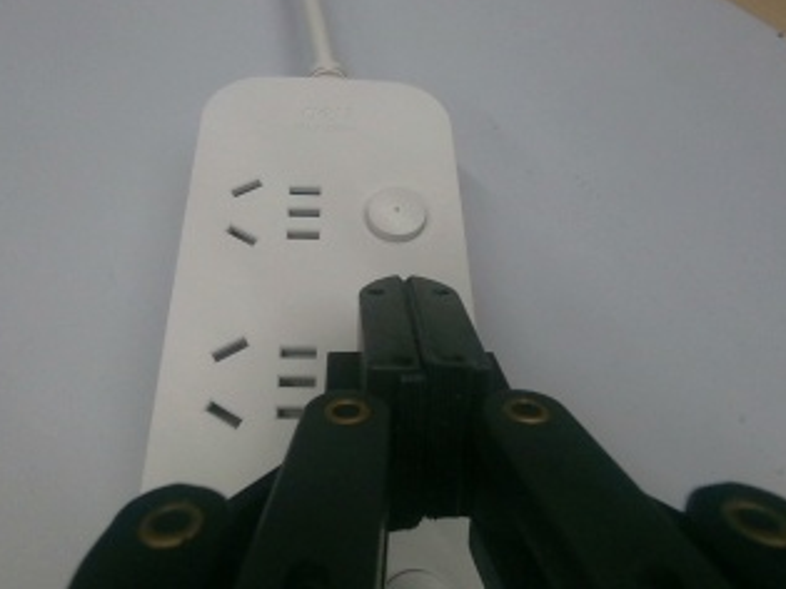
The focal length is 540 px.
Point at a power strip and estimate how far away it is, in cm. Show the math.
Position in the image: (310, 278)
Edge pixels: (184, 234), (469, 282)
Apparent span = √((469 - 184)² + (282 - 234)²) = 289 px
True span ≈ 6.7 cm
Depth = focal length · true span / apparent span = 540 · 6.7 / 289 = 12.5 cm
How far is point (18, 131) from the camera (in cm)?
17.9
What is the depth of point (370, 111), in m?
0.148
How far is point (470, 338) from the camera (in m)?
0.079
